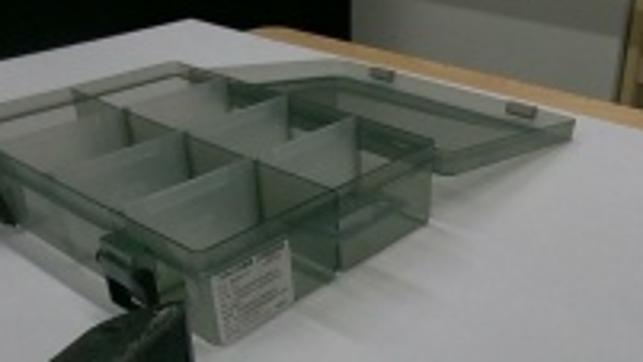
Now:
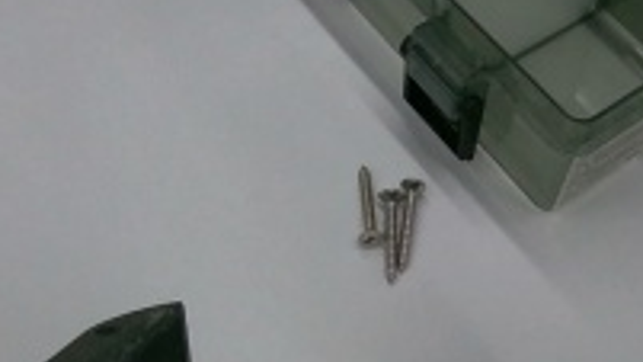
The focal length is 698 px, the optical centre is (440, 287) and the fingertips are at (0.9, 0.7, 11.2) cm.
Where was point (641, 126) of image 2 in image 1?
[270, 272]
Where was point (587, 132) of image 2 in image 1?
[209, 260]
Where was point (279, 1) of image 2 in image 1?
[25, 273]
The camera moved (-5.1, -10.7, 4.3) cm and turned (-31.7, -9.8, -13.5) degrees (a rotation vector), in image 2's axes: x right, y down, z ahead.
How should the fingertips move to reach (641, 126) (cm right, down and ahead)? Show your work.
Match in image 1: (270, 272)
Lens distortion: small
With the camera's turn undone = (270, 272) rotated by (31.7, 9.8, 13.5) degrees = (435, -190)
Shift in y = -190 − 126 = -316 px
Pixels from centre = -190 − 287 = -477 px
Depth = (focal length × move down − pixels from centre × move ahead) / shift = (698 × (-10.7) − (-477) × 4.3) / (-316) = (-7468.6 − (-2051.1)) / (-316) = -5417.5 / (-316) = 17.1 cm
Right of the camera = (x − centre x) × depth / focal length = (641 − 440) × 17.1 / 698 = 4.9 cm
Down from the camera = (y − centre y) × depth / focal length = (126 − 287) × 17.1 / 698 = -3.9 cm
Offset = (right, down, depth) − fingertips = (4.9, -3.9, 17.1) − (0.9, 0.7, 11.2) = (4.0, -4.6, 5.9) cm
Is that point where the fingertips would close? no
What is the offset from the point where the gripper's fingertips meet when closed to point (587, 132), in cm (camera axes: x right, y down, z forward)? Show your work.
Match in image 1: (209, 260)
Lens distortion: small
With the camera's turn undone = (209, 260) rotated by (31.7, 9.8, 13.5) degrees = (368, -221)
Shift in y = -221 − 132 = -353 px
Pixels from centre = -221 − 287 = -508 px
Depth = (focal length × move down − pixels from centre × move ahead) / shift = (698 × (-10.7) − (-508) × 4.3) / (-353) = (-7468.6 − (-2184.4)) / (-353) = -5284.2 / (-353) = 15.0 cm
Right of the camera = (x − centre x) × depth / focal length = (587 − 440) × 15.0 / 698 = 3.2 cm
Down from the camera = (y − centre y) × depth / focal length = (132 − 287) × 15.0 / 698 = -3.3 cm
Offset = (right, down, depth) − fingertips = (3.2, -3.3, 15.0) − (0.9, 0.7, 11.2) = (2.3, -4.0, 3.8) cm
Is that point where the fingertips would close? no
